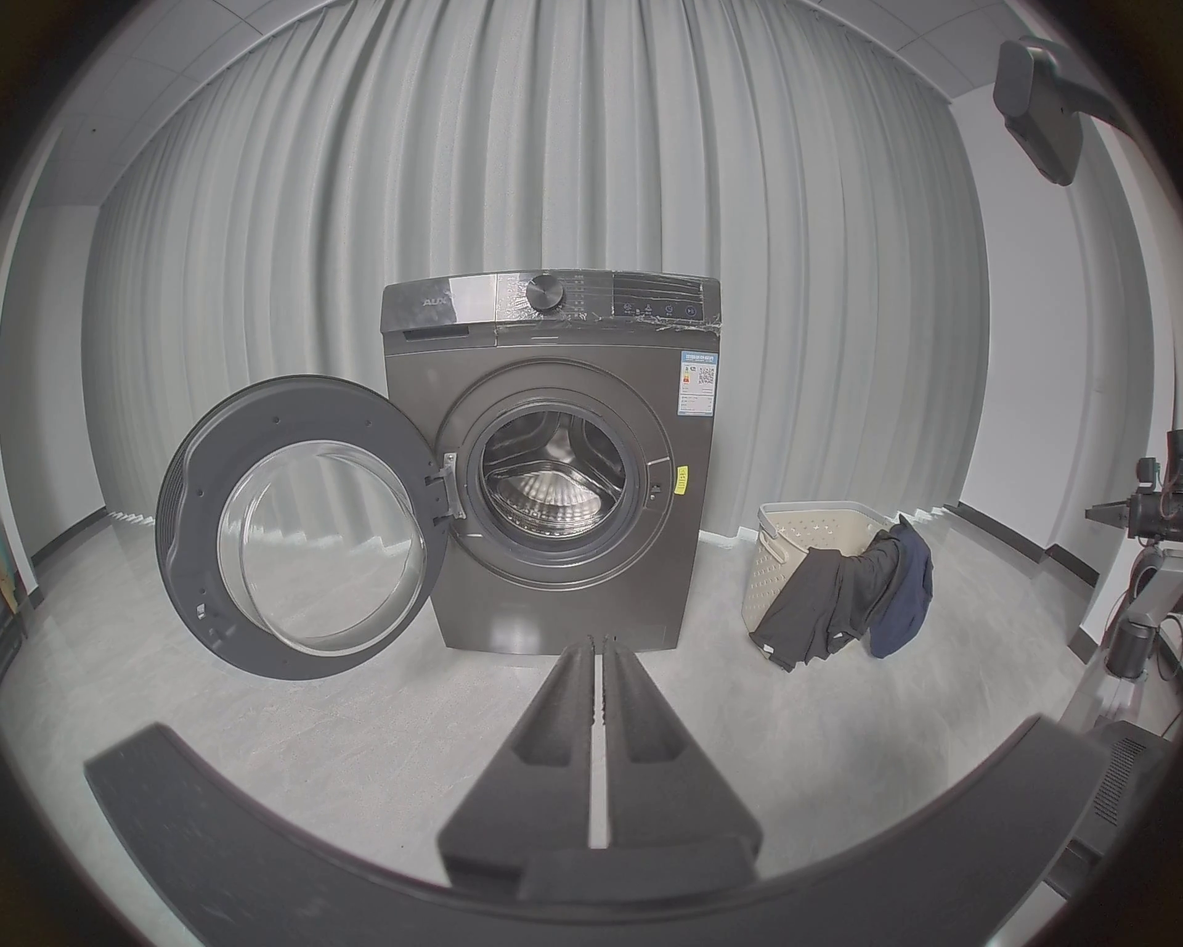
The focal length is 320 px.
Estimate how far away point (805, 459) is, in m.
1.21
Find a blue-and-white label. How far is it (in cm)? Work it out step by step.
Position in the image: (700, 366)
Endpoints: (695, 415), (699, 352)
Apparent span = √((699 - 695)² + (415 - 352)²) = 63 px
Real span ≈ 11.1 cm
Depth = focal length × real span / apparent span = 320 × 11.1 / 63 = 56.4 cm
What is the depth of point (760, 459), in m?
1.21
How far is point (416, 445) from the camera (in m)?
0.48
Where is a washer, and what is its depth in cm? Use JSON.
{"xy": [569, 370], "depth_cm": 52.1}
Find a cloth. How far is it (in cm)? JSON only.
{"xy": [835, 597], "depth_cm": 53.9}
